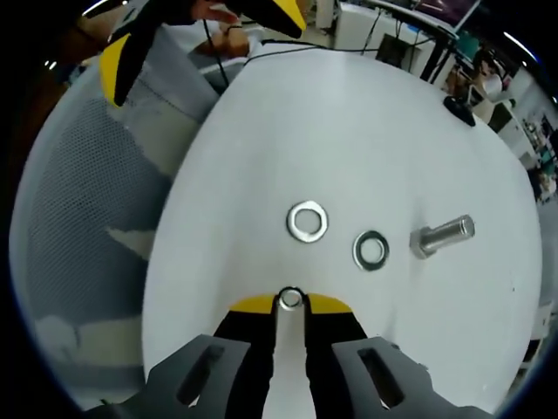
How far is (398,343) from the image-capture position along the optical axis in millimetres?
116

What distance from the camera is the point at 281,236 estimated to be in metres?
0.150

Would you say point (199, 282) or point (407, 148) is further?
point (407, 148)

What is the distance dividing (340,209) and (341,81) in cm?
21.6

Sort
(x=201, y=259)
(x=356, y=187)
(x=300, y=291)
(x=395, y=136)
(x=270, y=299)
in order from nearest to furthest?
(x=270, y=299)
(x=300, y=291)
(x=201, y=259)
(x=356, y=187)
(x=395, y=136)

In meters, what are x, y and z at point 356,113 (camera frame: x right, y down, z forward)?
(0.092, -0.128, 0.200)

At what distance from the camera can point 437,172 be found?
0.568ft

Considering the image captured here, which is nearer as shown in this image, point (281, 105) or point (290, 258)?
point (290, 258)

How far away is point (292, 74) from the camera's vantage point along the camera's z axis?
23.1 cm

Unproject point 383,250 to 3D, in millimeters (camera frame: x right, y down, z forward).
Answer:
(87, 32, 145)

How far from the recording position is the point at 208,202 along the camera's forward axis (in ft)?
0.530

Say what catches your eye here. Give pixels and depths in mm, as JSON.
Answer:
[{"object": "small washer", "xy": [291, 299], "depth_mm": 125}]

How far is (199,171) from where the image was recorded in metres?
0.173

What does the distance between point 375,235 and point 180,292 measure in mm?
180

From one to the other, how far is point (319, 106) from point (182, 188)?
0.187 m

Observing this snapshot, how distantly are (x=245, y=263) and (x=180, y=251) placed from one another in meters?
0.063

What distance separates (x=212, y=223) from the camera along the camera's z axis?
0.155 m

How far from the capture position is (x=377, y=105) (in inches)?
8.19
